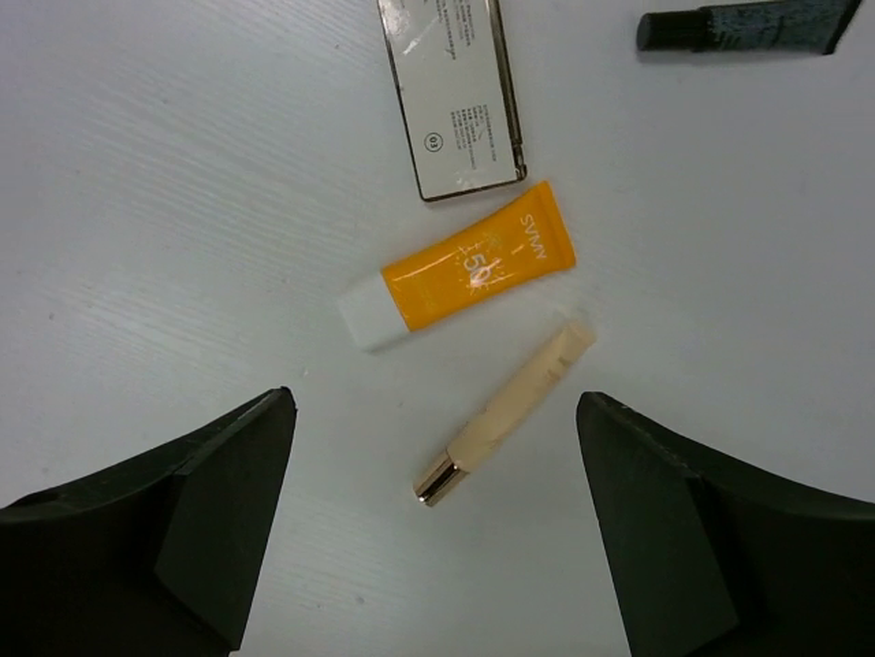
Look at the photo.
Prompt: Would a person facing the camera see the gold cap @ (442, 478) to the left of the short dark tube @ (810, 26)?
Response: no

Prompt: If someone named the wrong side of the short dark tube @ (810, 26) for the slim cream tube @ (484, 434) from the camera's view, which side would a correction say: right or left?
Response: left

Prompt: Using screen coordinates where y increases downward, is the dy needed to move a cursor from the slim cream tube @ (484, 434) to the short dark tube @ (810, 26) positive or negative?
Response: negative

